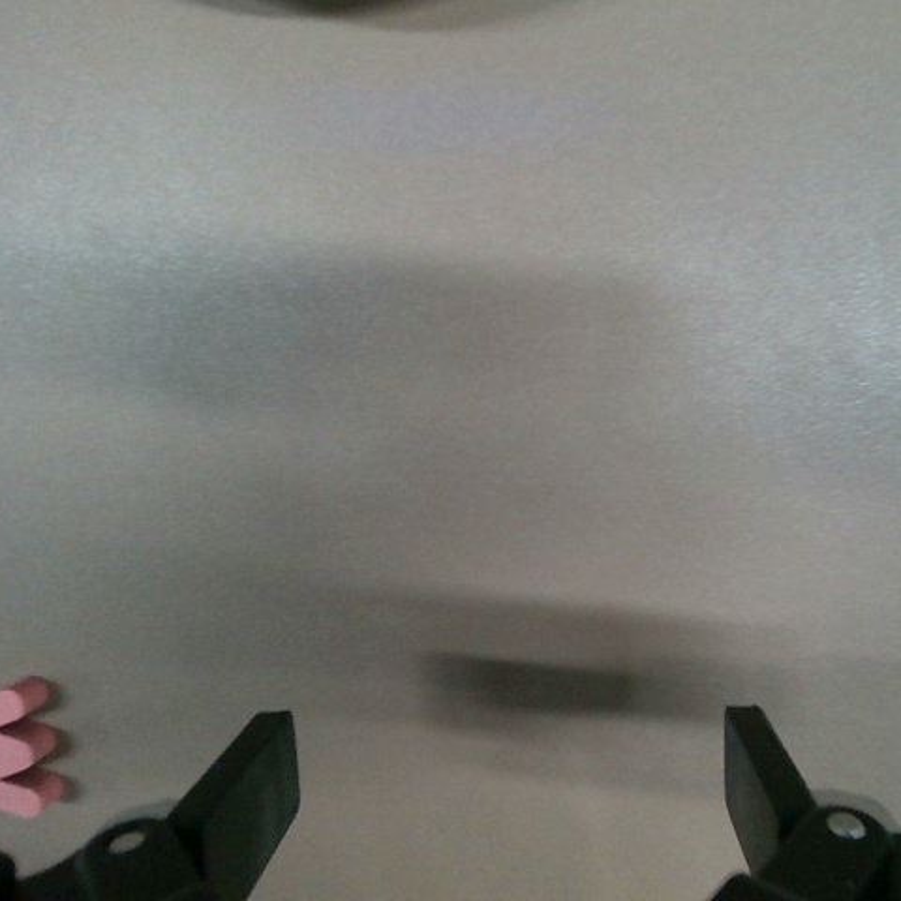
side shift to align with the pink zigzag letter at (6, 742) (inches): 5.2 left
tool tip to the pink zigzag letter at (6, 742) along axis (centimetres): 2.3
